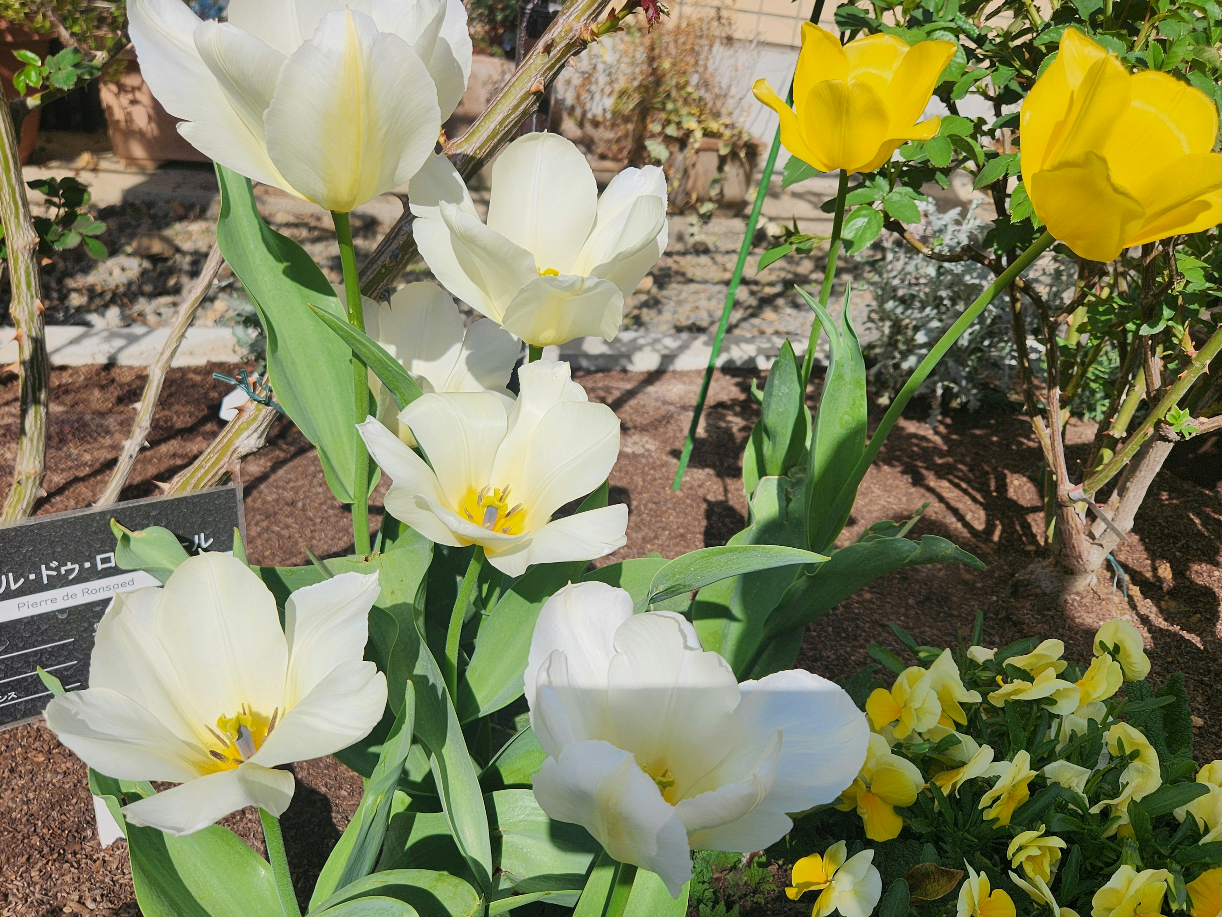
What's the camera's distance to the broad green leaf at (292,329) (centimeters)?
56.5 centimeters
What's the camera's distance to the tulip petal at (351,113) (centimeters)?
44.3 centimeters
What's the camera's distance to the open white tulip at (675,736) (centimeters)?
41.8 centimeters
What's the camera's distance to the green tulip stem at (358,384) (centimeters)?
52.6 centimeters
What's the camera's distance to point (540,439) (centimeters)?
48.6 centimeters
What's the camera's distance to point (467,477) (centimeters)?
49.5 centimeters
